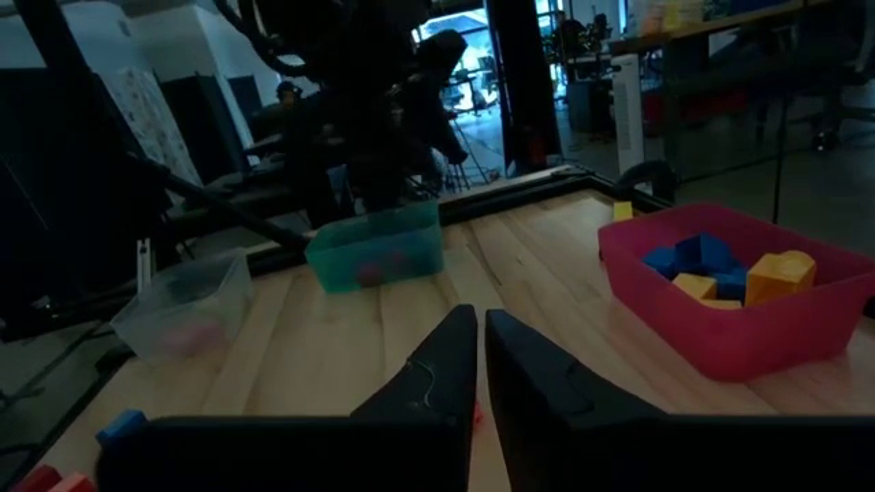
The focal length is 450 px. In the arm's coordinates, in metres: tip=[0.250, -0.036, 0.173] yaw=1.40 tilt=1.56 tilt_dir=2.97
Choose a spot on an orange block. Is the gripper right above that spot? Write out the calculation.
Orange block: at (782, 272)
Where the gripper would land: below the picture
Gap right in the picture ≈ 0.210 m
Gap up in the picture ≈ 0.191 m
Picture right, in the arm's axes = (cos(yaw), sin(yaw)) = (cos(1.40), sin(1.40)) = (0.170, 0.985)
Picture up, in the arm's axes = (-sin(yaw), cos(yaw)) = (-0.985, 0.170)
Move = gap right × picture right + gap up × picture up = 0.210 × (0.170, 0.985) + 0.191 × (-0.985, 0.170) = (-0.152, 0.239) m
New position = tip + move = (0.250, -0.036) + (-0.152, 0.239) = (0.098, 0.203) m
Length of the move = √((-0.152)² + 0.239²) = 0.283 m
Lined up (within 0.02 m)? 0.283 ≥ 0.02, so no
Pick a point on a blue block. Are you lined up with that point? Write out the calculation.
Blue block: at (131, 418)
Where the gripper would land: below the picture
Gap right in the picture ≈ -0.326 m
Gap up in the picture ≈ 0.211 m
Picture right, in the arm's axes = (cos(yaw), sin(yaw)) = (cos(1.40), sin(1.40)) = (0.170, 0.985)
Picture up, in the arm's axes = (-sin(yaw), cos(yaw)) = (-0.985, 0.170)
Move = gap right × picture right + gap up × picture up = -0.326 × (0.170, 0.985) + 0.211 × (-0.985, 0.170) = (-0.263, -0.285) m
New position = tip + move = (0.250, -0.036) + (-0.263, -0.285) = (-0.013, -0.321) m
Length of the move = √((-0.263)² + (-0.285)²) = 0.388 m
Lined up (within 0.02 m)? 0.388 ≥ 0.02, so no
